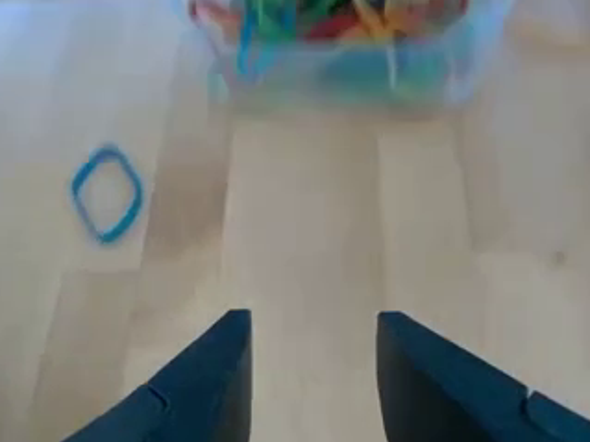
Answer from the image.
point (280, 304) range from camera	32.7 cm.
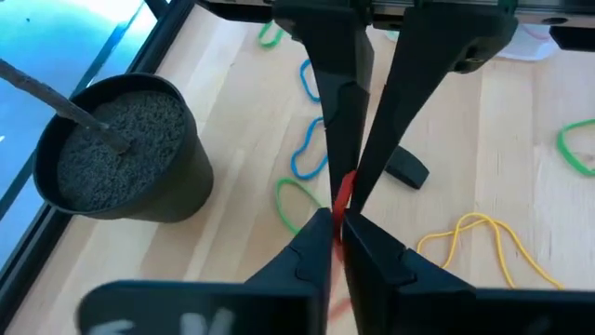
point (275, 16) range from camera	10.5 cm.
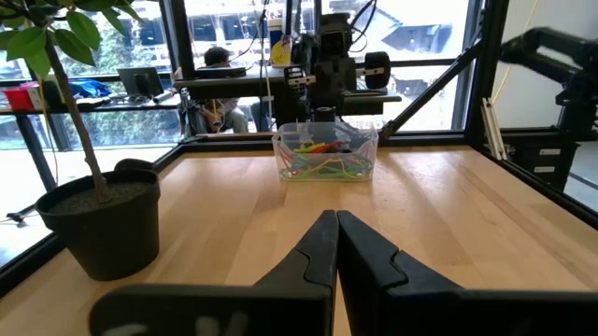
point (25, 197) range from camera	264.6 cm.
